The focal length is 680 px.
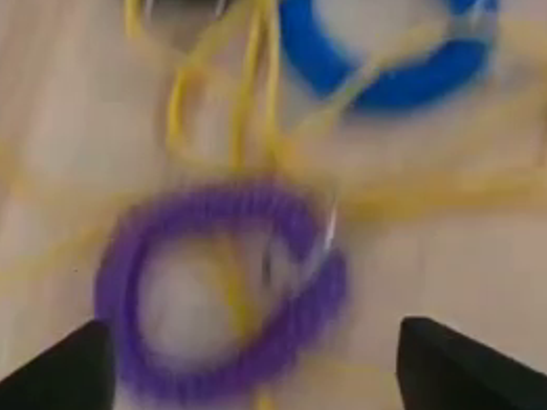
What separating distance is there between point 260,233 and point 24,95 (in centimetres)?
8.4

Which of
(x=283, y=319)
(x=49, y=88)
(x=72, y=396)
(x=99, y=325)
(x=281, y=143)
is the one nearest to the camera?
(x=72, y=396)

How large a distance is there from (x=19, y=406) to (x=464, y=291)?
0.322 ft

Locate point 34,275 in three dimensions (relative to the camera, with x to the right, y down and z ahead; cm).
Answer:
(-6.0, 1.8, 16.6)

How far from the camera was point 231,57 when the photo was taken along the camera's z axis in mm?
166

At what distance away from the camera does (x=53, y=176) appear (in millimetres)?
175

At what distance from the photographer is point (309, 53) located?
0.164 metres

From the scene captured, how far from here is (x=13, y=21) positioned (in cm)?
19.5

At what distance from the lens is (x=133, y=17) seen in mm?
180

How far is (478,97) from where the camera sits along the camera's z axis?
0.515ft

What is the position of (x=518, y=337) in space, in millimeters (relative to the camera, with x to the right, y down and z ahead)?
(48, 26, 139)

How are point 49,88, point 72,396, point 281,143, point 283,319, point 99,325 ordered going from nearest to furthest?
point 72,396 → point 99,325 → point 283,319 → point 281,143 → point 49,88

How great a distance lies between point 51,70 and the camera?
18.6 centimetres

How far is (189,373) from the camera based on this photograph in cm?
14.0

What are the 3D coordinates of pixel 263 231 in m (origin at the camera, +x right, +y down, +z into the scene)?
(-0.003, 0.006, 0.149)

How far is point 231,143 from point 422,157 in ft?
0.141

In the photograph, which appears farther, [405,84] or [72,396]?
[405,84]

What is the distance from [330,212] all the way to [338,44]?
1.71 inches

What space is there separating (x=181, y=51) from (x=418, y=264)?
0.078m

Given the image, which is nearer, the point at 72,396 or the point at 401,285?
the point at 72,396

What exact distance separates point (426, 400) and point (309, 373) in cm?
5.0

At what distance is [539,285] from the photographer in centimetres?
14.1

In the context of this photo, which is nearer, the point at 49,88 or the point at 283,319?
the point at 283,319
